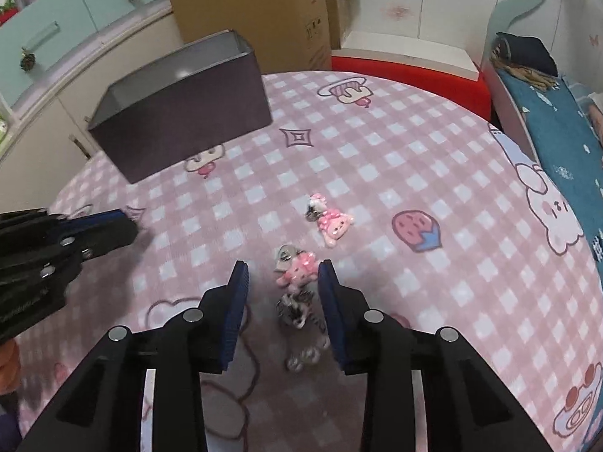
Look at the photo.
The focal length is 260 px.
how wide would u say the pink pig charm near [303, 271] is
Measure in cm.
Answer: 1.4 cm
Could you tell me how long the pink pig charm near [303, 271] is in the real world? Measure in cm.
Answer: 2.4 cm
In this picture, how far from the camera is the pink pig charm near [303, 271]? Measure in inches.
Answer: 5.2 in
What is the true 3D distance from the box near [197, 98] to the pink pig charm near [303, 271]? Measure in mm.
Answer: 139 mm
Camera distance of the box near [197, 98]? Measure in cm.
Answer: 16.9 cm
